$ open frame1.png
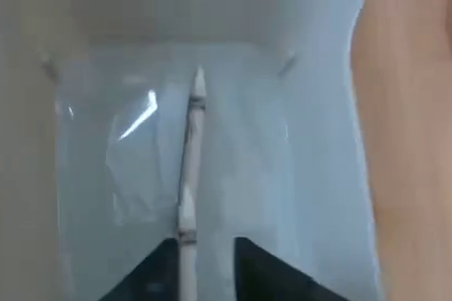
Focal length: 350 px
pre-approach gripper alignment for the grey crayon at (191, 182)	Left: 3 mm; up: 1 mm.
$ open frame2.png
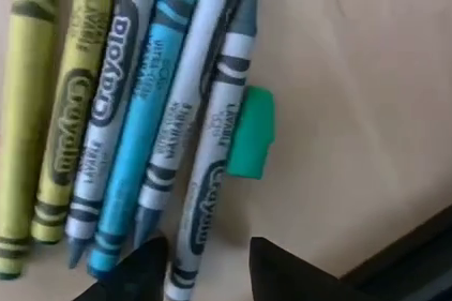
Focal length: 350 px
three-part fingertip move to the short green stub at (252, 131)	Right: 11 mm; up: 39 mm; forward: 1 mm.
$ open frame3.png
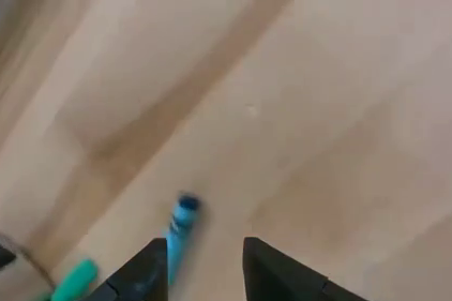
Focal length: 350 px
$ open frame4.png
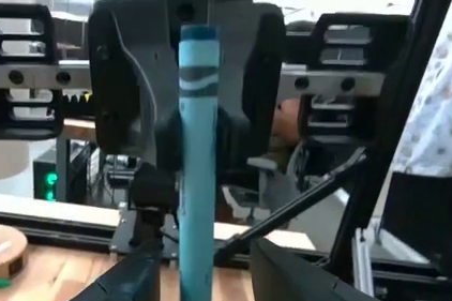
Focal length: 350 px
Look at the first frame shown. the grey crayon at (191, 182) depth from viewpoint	177 mm.
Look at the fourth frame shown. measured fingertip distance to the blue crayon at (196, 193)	26 mm.
